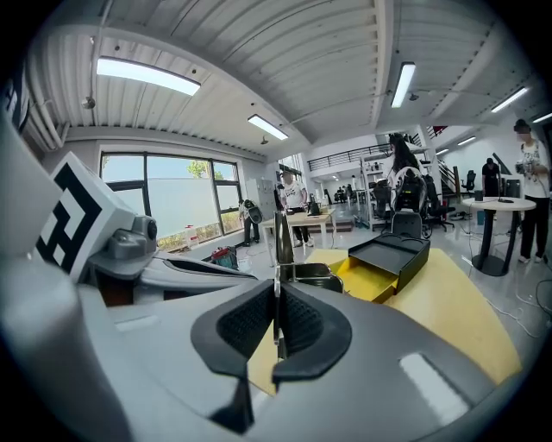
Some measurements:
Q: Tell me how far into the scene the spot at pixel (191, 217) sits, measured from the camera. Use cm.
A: About 842.7 cm.
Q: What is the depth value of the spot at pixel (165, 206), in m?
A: About 6.986 m.
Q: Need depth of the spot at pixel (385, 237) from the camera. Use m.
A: About 1.189 m.
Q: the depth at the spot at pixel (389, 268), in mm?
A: About 797 mm.
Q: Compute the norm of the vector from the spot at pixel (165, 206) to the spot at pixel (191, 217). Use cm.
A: About 198.4 cm.
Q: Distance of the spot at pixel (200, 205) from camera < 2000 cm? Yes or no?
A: Yes.
